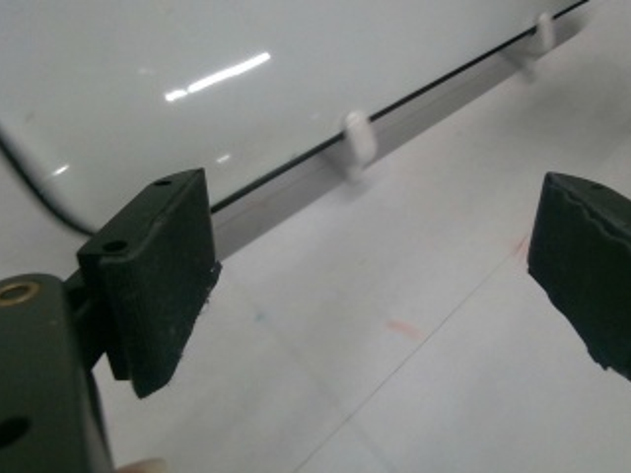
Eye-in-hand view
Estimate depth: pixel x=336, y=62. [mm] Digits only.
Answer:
176
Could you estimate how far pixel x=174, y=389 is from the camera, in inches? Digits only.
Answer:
5.9
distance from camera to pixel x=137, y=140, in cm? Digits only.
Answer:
13.9
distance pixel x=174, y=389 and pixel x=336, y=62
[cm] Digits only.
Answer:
13.9
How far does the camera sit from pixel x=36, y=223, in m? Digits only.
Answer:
0.175
